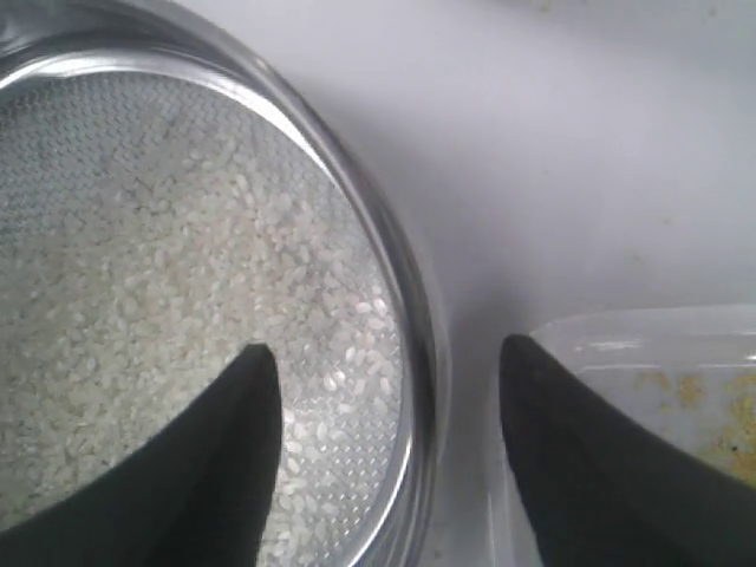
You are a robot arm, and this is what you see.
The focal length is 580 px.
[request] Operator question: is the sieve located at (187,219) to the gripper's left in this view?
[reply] Yes.
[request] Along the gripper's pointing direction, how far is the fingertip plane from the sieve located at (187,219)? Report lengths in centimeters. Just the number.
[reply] 6.5
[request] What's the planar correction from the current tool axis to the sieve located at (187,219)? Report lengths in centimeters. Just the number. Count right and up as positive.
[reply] -5.7, 2.5
